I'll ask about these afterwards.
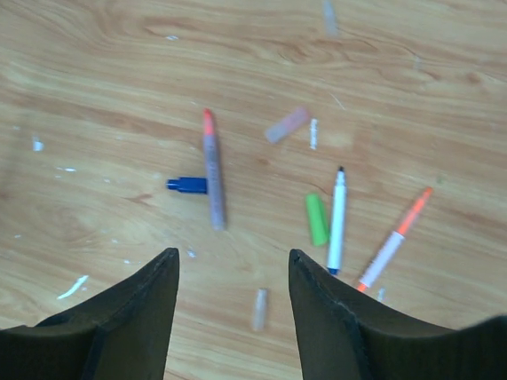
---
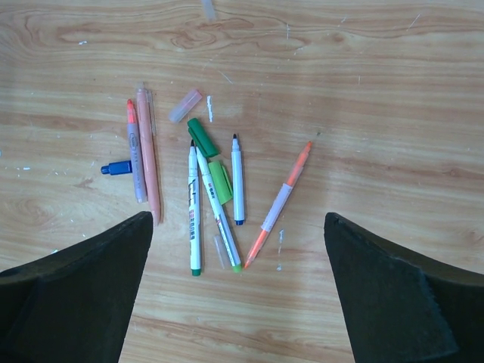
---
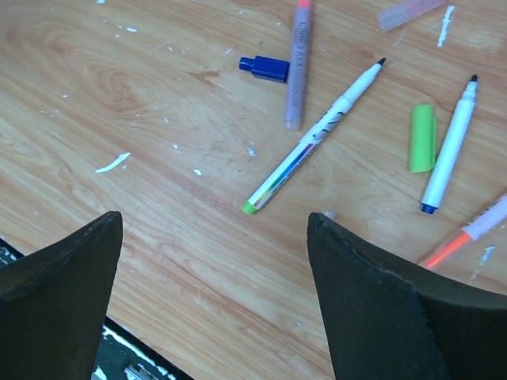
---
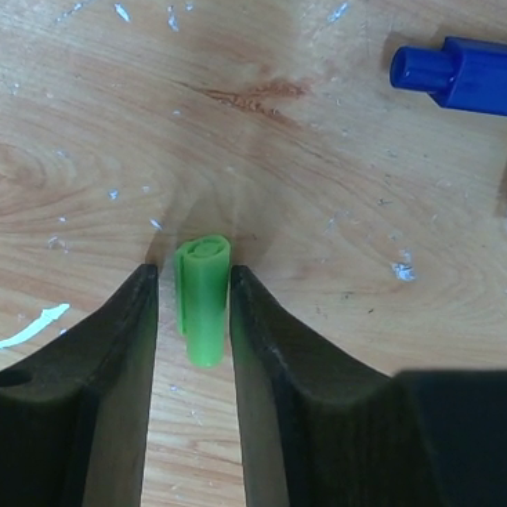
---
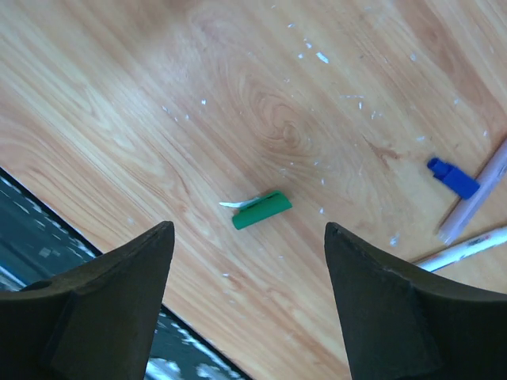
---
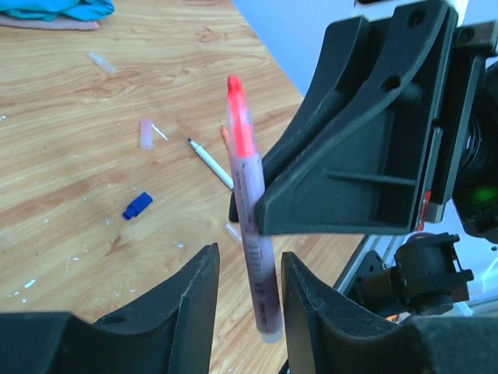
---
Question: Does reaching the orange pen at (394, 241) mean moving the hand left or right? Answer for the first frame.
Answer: right

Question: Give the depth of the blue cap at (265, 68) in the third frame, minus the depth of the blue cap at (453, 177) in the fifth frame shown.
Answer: 5.9 cm

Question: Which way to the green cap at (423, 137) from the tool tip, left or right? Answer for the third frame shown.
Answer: right

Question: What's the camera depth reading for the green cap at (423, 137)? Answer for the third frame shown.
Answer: 22.6 cm

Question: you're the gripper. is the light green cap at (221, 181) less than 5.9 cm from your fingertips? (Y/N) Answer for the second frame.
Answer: N

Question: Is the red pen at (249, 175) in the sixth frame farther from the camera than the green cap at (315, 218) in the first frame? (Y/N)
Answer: N

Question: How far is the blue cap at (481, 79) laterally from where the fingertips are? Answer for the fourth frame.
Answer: 6.4 cm to the right

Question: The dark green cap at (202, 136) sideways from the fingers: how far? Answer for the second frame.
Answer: 3.0 cm to the left

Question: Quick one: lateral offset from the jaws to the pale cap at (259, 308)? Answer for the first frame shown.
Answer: 2.6 cm to the right

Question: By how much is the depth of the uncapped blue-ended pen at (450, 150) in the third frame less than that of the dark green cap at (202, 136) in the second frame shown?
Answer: 6.0 cm

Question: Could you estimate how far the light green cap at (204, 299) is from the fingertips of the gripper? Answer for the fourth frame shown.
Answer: 1.1 cm

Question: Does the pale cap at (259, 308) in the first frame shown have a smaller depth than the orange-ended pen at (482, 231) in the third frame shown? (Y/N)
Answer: N

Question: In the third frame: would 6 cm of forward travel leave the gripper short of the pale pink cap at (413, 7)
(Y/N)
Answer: Y

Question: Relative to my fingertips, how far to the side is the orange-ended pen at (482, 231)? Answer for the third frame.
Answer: 16.1 cm to the right

